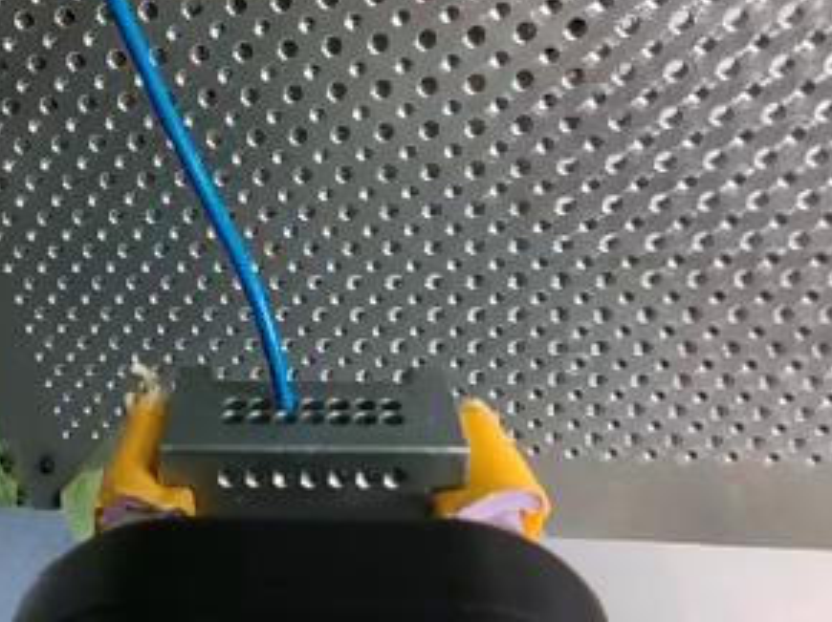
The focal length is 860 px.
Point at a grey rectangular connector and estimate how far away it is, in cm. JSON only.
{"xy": [314, 457], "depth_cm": 12.3}
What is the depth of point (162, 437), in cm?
12.6
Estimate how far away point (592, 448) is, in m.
0.47
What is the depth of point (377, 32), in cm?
36.8
